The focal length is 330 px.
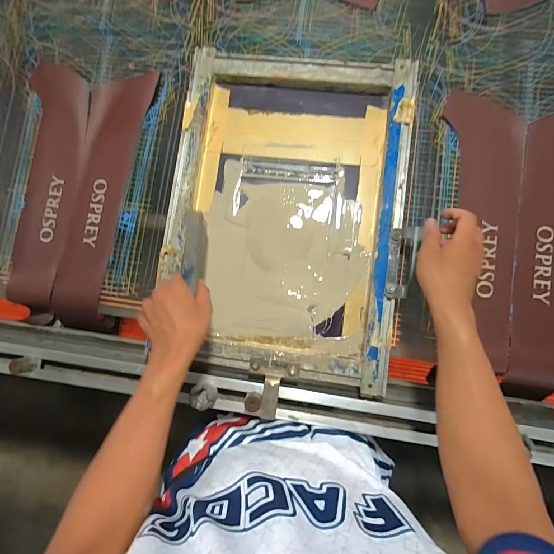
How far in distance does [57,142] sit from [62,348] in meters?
0.390

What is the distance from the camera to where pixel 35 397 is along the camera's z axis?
133.8cm

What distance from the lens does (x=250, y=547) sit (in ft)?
0.829

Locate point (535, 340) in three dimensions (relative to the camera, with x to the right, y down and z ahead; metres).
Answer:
(0.408, 0.100, 0.516)

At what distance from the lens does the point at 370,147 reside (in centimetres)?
57.6

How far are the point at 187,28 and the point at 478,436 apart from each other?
2.687 ft

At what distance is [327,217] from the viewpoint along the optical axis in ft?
1.861

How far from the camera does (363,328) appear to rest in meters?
0.540

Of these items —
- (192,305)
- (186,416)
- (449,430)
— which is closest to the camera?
(449,430)

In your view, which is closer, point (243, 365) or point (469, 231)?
point (469, 231)

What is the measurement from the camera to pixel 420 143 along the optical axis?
0.575 meters

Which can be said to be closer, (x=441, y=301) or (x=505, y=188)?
(x=441, y=301)

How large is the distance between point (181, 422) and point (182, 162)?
57.8cm

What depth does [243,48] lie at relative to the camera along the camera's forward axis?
2.051 feet

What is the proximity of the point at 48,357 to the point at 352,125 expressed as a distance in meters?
0.672

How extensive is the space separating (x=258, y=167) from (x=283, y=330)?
11.65 inches

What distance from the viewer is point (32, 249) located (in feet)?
1.995

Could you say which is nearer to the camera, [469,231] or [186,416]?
[469,231]

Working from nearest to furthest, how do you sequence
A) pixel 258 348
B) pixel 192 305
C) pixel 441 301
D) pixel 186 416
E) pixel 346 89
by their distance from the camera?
pixel 441 301
pixel 192 305
pixel 258 348
pixel 346 89
pixel 186 416

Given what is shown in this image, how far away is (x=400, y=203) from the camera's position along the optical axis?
54.1 cm

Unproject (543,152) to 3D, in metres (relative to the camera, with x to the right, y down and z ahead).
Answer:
(0.438, -0.205, 0.538)

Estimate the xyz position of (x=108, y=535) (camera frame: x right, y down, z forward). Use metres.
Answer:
(-0.158, 0.242, 0.306)

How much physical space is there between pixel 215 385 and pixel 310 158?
1.396ft
